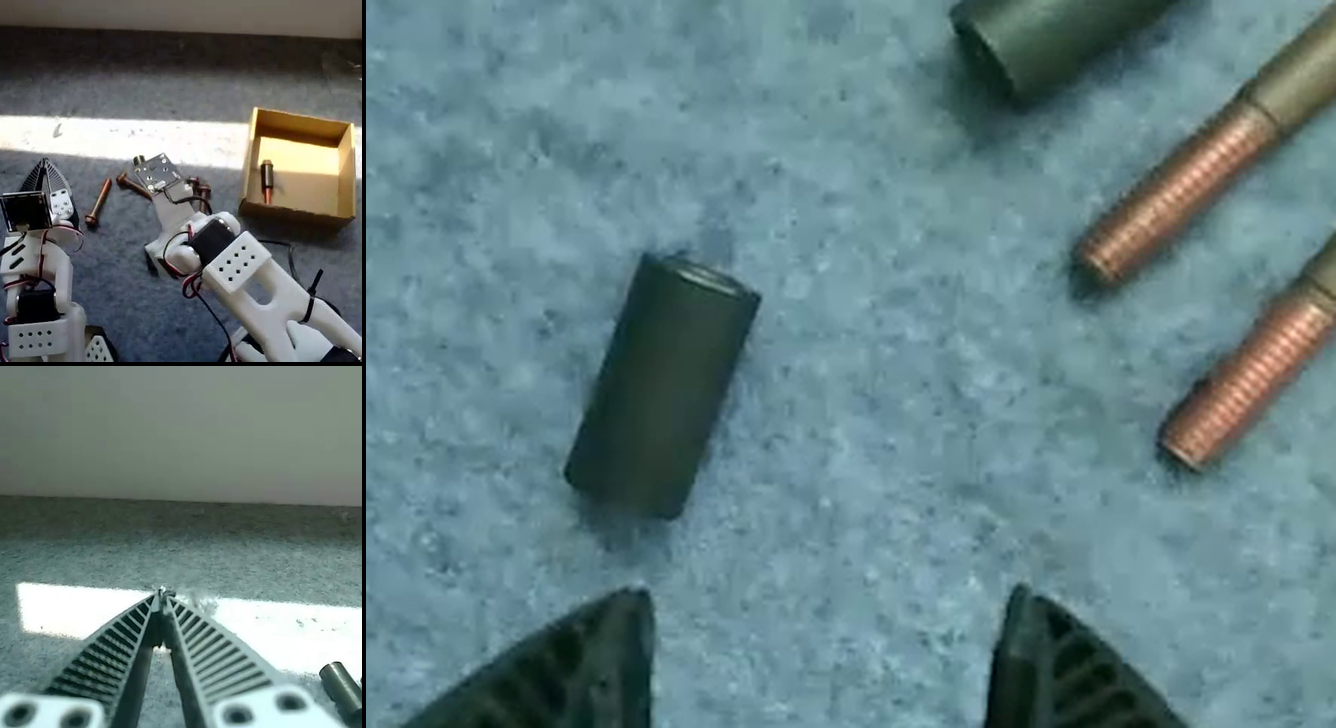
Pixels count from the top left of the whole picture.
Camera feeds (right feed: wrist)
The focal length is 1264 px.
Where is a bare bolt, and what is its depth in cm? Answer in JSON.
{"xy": [1300, 83], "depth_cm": 16.5}
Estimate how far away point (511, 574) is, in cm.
19.0
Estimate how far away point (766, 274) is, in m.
0.182
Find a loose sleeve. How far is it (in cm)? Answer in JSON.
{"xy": [665, 386], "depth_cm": 17.1}
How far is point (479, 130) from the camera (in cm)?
18.2
